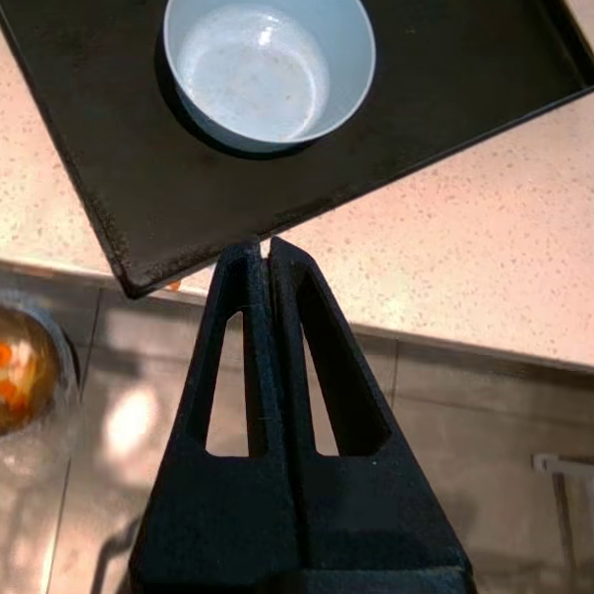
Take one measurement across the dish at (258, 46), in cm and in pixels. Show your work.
Real span ~ 11.6 cm
Endpoints: (171, 76), (365, 11)
Span in pixels = sqrt((365 - 171)**2 + (76 - 11)**2) = 205 px
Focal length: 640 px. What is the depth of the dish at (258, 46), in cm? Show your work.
Depth = focal length * real span / span in pixels = 640 * 11.6 / 205 = 36.2 cm
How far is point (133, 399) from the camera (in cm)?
113.9
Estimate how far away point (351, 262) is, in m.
0.387
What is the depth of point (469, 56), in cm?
42.1
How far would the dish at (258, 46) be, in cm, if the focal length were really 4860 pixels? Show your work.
Depth = focal length * real span / span in pixels = 4860 * 11.6 / 205 = 275.0 cm
